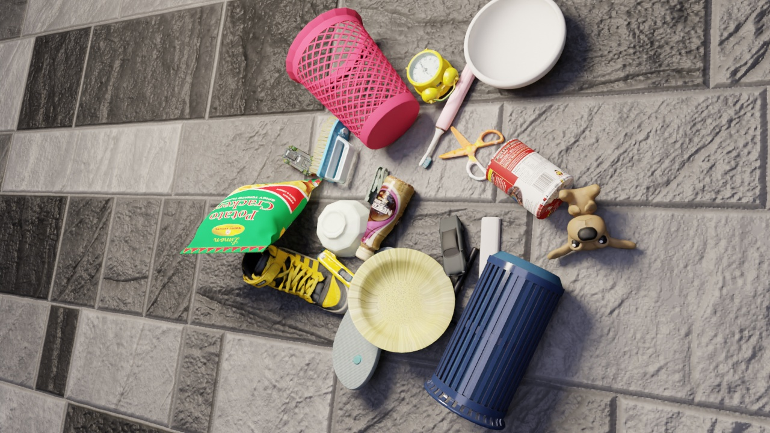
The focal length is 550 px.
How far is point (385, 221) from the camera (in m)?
1.01
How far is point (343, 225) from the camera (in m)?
1.05
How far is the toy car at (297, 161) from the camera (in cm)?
116.4
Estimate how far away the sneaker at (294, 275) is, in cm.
107.1
